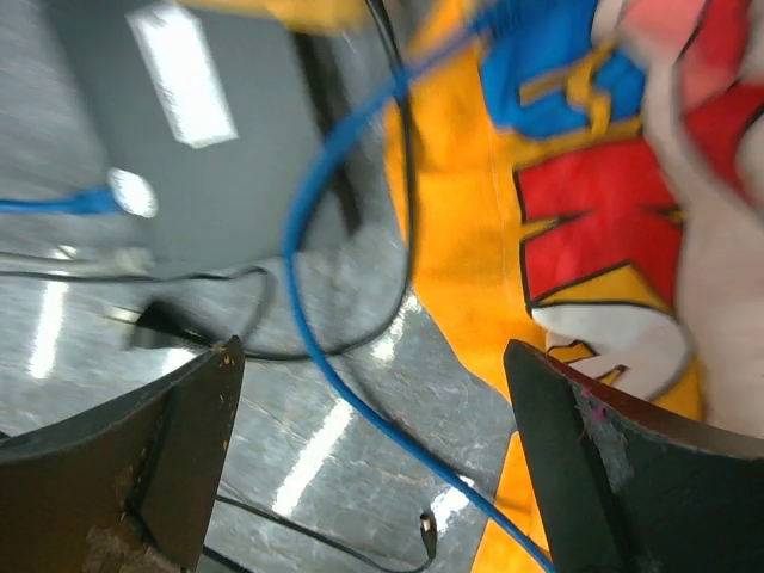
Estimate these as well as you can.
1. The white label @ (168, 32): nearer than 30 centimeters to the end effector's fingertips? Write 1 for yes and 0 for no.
1
